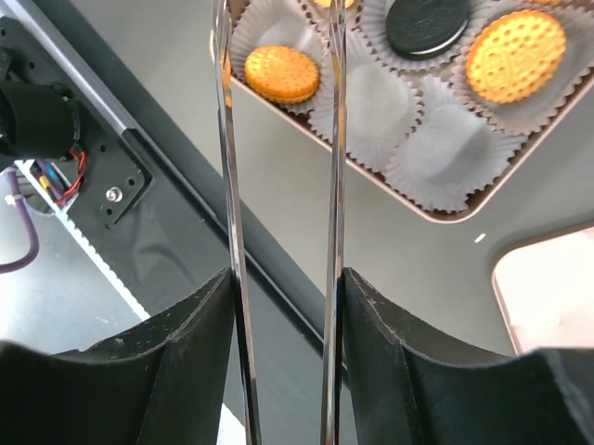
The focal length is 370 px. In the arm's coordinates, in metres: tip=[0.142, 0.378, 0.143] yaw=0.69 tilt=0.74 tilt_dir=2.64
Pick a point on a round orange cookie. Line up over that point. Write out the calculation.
Round orange cookie: pixel (516, 55)
Spot straight below the gripper: (346, 219)
Error right in the picture ~ 0.095 m
Error up in the picture ~ 0.102 m
Picture right, in the arm's axes = (cos(yaw), sin(yaw)) = (cos(0.69), sin(0.69)) = (0.771, 0.637)
Picture up, in the arm's axes = (-sin(yaw), cos(yaw)) = (-0.637, 0.771)
Move = error right * picture right + error up * picture up = 0.095 * (0.771, 0.637) + 0.102 * (-0.637, 0.771) = (0.008, 0.139) m
Goal = tip + move = (0.142, 0.378) + (0.008, 0.139) = (0.150, 0.517) m
Length of the move = sqrt(0.008**2 + 0.139**2) = 0.139 m
Lined up to begin with (within 0.02 m)? 0.139 >= 0.02, so no
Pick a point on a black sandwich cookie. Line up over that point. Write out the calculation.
Black sandwich cookie: pixel (423, 28)
Spot straight below the gripper: (346, 219)
Error right in the picture ~ 0.046 m
Error up in the picture ~ 0.120 m
Picture right, in the arm's axes = (cos(yaw), sin(yaw)) = (cos(0.69), sin(0.69)) = (0.771, 0.637)
Picture up, in the arm's axes = (-sin(yaw), cos(yaw)) = (-0.637, 0.771)
Move = error right * picture right + error up * picture up = 0.046 * (0.771, 0.637) + 0.120 * (-0.637, 0.771) = (-0.041, 0.122) m
Goal = tip + move = (0.142, 0.378) + (-0.041, 0.122) = (0.101, 0.500) m
Length of the move = sqrt((-0.041)**2 + 0.122**2) = 0.129 m
Lined up to begin with (within 0.02 m)? 0.129 >= 0.02, so no
